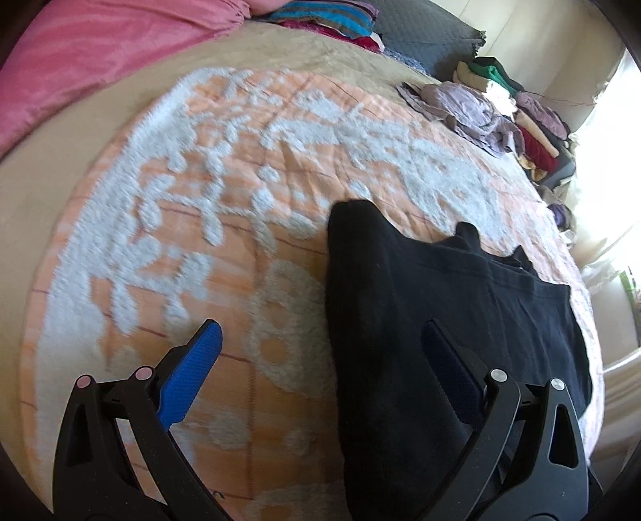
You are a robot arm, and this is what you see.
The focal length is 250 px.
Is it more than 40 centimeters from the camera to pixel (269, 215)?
no
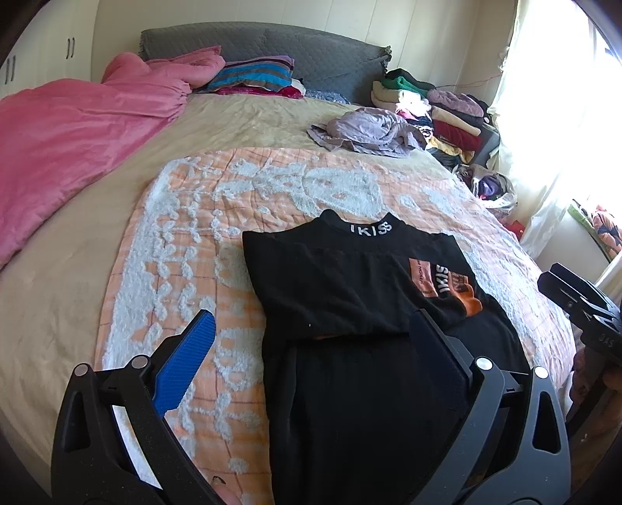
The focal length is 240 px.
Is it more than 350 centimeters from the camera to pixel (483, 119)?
no
